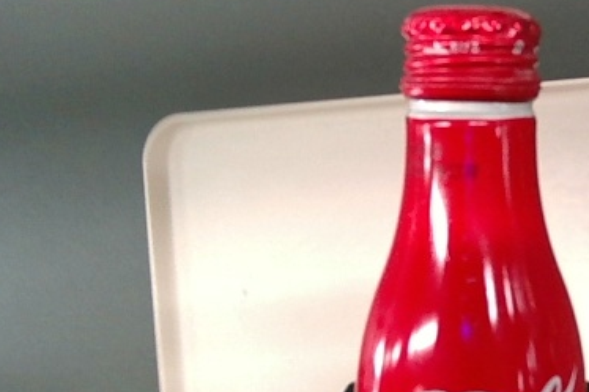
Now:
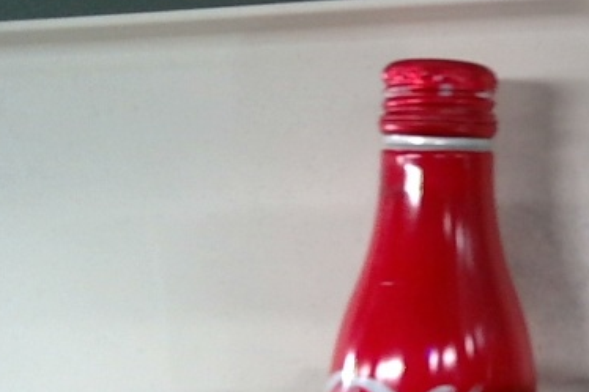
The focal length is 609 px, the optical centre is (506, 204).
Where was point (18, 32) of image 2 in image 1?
[333, 105]
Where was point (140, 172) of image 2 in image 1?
[398, 172]
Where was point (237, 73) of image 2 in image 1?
hidden
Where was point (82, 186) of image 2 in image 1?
[366, 181]
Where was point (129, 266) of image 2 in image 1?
[393, 221]
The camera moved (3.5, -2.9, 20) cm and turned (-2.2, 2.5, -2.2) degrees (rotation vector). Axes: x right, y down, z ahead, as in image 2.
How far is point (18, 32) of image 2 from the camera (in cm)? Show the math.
Same point in image 1: (333, 105)
Lens distortion: too large to triangulate
Depth ≈ 20.7 cm
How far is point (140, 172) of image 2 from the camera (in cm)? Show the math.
Same point in image 1: (398, 172)
Lens distortion: small
Without the rotation = (398, 172) rotated by (2.2, -2.5, 2.2) degrees = (372, 143)
Disparity in x = 372 − 140 = 232 px
Pixels from centre = 372 − 506 = -134 px
Depth = (focal length × move right − pixels from centre × move ahead) ÷ disparity = (609 × 3.5 − (-134) × 20) ÷ 232 = (2131.5 − (-2680)) ÷ 232 = 4811.5 ÷ 232 = 20.7 cm
